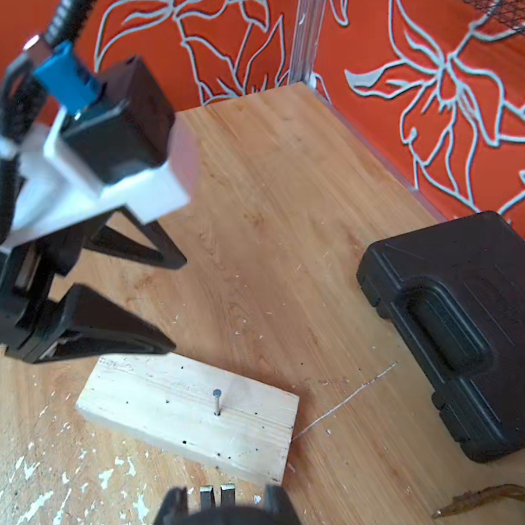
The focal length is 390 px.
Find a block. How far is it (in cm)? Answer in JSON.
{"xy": [146, 396], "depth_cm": 38.2}
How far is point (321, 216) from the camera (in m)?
0.58
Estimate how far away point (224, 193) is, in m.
0.60
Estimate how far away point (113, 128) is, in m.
0.15
